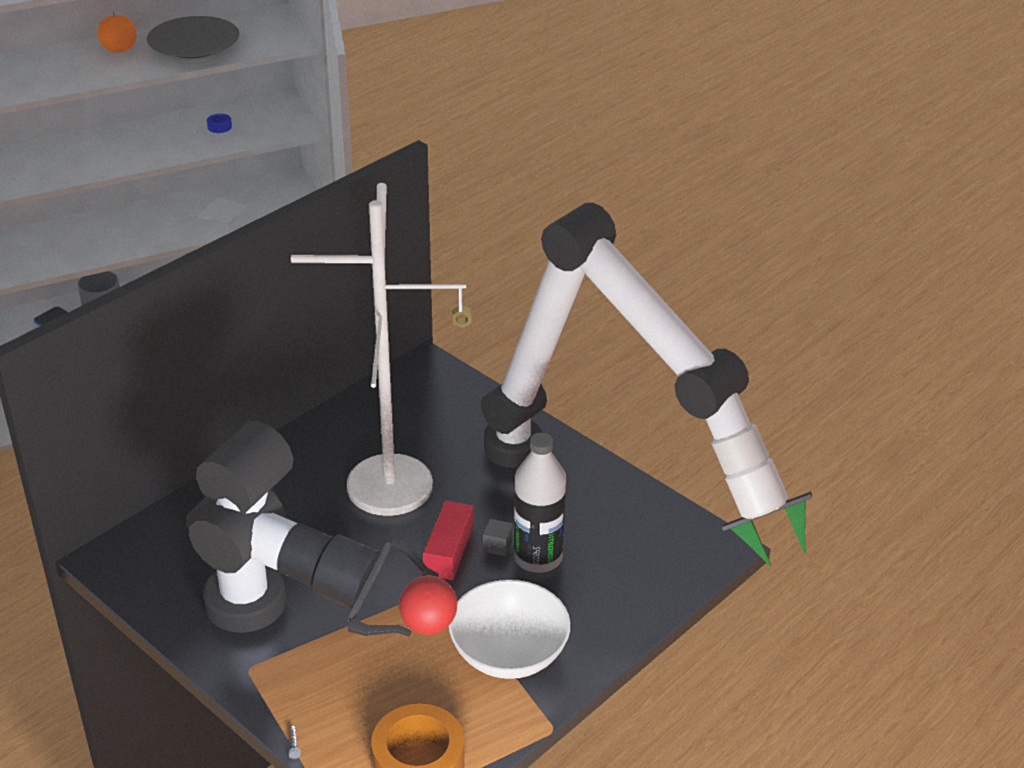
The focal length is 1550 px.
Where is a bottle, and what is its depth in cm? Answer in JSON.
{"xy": [539, 508], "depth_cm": 207.6}
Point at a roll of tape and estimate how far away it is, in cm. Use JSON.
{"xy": [418, 728], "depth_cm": 190.9}
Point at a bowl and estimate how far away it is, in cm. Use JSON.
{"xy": [510, 628], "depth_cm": 206.2}
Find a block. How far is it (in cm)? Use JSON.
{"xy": [497, 537], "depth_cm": 215.8}
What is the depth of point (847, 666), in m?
2.99
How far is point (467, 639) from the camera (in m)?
2.03
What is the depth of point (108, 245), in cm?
334.0
